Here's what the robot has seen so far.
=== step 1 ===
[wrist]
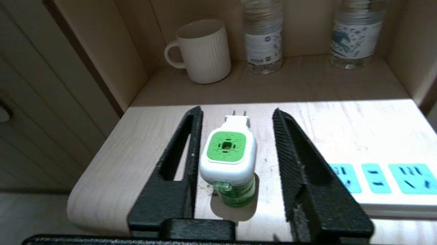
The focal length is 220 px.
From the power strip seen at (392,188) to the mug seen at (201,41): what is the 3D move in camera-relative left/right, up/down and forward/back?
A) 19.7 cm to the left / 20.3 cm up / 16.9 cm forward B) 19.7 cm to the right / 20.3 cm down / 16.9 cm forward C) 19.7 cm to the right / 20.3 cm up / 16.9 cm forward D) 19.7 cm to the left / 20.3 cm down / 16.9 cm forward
A
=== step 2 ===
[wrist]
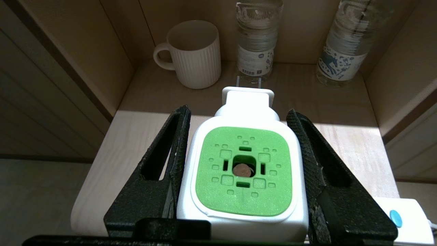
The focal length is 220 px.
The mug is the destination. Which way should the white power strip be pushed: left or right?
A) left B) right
A
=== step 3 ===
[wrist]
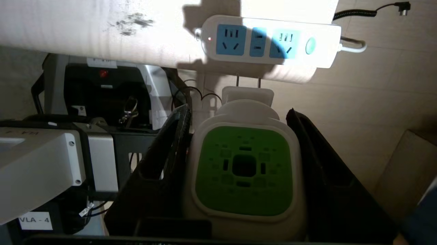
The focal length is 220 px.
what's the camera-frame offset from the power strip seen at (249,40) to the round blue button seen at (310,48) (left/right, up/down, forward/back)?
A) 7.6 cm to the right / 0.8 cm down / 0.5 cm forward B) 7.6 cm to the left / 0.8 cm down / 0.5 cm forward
A
